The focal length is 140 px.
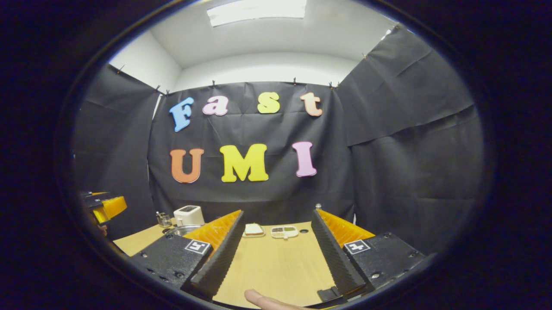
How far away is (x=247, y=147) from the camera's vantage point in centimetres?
106.0

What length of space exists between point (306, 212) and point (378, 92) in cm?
115.9

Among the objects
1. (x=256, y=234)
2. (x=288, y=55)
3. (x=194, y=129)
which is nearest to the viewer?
(x=256, y=234)

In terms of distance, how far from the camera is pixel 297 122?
111.2 centimetres

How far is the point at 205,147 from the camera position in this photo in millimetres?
1001

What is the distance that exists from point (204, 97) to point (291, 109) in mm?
833

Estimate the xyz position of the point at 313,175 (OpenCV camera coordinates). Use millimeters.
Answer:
(285, 162, 1068)

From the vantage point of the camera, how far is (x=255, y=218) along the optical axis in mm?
959

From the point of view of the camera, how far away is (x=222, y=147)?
40.58 inches

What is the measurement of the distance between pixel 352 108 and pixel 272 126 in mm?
718

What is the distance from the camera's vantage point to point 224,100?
110.4 centimetres

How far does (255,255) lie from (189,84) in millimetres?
2049

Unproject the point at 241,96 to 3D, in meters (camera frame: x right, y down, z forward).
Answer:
(-0.328, -0.641, 1.136)

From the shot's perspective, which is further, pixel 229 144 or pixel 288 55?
pixel 288 55

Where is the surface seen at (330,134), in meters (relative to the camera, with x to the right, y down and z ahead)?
(0.458, -0.226, 1.132)

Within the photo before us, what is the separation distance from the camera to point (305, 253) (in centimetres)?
47.2

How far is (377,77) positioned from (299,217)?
1353 millimetres

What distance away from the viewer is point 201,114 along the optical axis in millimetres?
1034

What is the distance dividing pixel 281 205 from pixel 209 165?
656mm

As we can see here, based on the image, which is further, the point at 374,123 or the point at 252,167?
the point at 252,167

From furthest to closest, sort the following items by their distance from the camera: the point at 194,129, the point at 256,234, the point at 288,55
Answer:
the point at 288,55, the point at 194,129, the point at 256,234

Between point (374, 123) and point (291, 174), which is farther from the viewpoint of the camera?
point (291, 174)

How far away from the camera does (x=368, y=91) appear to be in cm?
76.7
